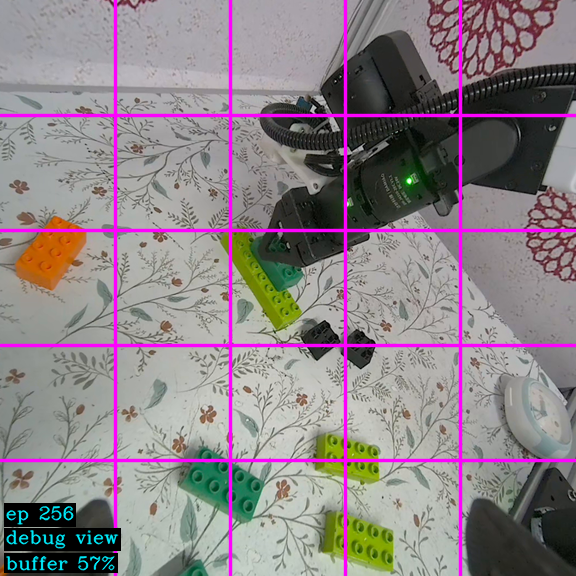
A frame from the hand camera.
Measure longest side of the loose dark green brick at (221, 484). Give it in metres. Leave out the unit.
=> 0.063
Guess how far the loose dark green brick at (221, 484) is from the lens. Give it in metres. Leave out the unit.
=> 0.307
